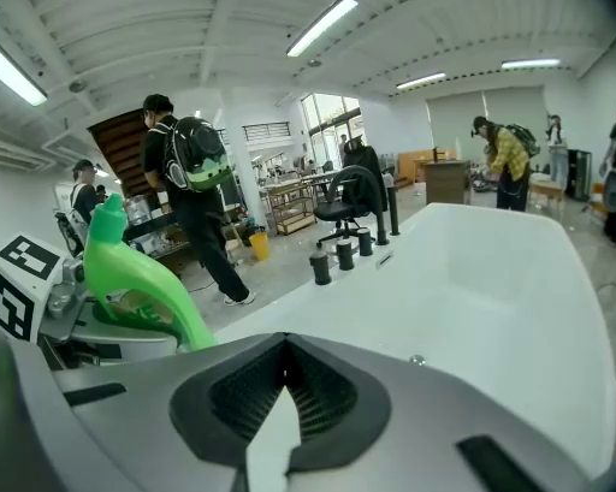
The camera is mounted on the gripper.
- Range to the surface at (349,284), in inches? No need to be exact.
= 20
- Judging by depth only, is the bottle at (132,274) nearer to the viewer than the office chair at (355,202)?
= yes
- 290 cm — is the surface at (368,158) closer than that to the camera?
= yes
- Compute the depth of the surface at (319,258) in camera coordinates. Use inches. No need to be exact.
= 19
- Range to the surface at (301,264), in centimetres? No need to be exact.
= 181
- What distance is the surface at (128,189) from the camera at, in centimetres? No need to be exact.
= 252
